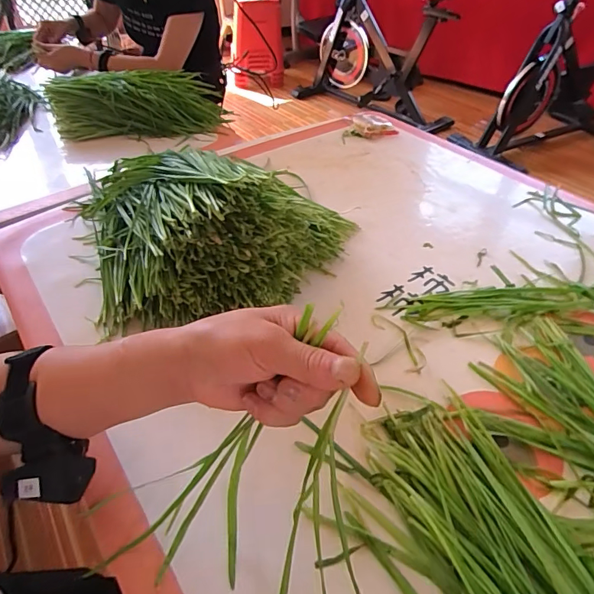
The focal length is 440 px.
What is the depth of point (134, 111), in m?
0.851
